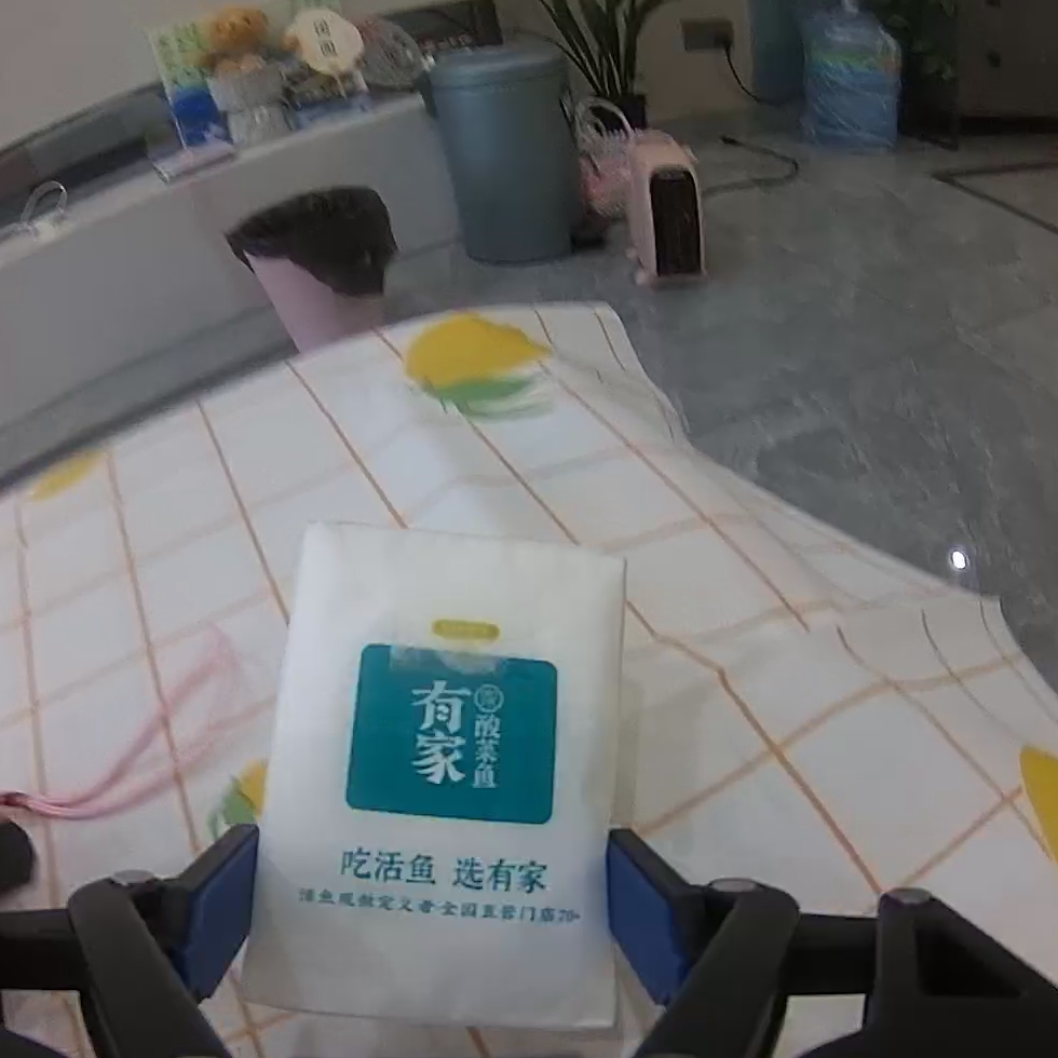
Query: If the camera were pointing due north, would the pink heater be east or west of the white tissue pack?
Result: east
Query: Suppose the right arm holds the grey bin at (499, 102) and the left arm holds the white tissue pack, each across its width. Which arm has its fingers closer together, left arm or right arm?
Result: left arm
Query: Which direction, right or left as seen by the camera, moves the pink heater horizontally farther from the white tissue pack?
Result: right
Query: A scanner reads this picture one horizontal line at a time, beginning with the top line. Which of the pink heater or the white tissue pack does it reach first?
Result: the pink heater
